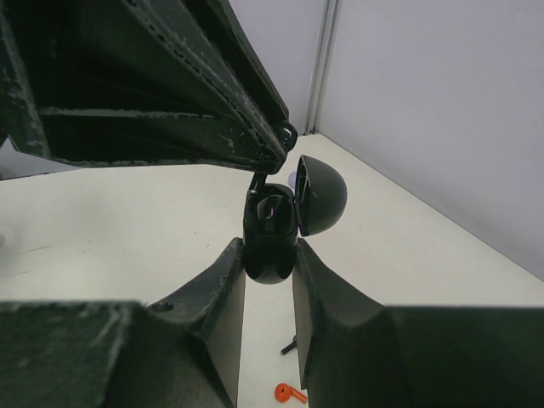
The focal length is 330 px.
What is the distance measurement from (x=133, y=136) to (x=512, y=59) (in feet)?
1.928

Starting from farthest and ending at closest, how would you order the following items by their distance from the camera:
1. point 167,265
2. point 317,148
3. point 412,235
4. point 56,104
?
point 317,148 > point 412,235 > point 167,265 > point 56,104

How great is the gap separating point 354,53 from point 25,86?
783mm

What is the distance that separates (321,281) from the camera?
0.095 m

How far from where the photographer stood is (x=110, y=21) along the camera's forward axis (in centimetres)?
8.0

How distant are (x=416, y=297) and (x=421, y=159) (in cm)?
32.4

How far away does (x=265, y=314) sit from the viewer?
39.6 cm

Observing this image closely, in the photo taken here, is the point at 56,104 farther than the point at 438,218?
No

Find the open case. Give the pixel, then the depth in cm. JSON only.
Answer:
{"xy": [270, 246], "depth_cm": 11.6}

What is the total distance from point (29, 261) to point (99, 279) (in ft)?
0.326

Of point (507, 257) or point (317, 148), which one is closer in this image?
point (507, 257)

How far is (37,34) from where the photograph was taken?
0.251 feet

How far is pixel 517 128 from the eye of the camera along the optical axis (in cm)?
50.3

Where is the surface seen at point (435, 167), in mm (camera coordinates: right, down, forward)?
(314, -76, 637)

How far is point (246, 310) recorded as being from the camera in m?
0.398

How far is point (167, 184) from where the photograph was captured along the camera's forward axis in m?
0.600

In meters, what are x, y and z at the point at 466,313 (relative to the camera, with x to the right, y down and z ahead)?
(0.020, 0.011, 0.034)

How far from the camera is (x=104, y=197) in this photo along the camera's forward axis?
54.9 centimetres
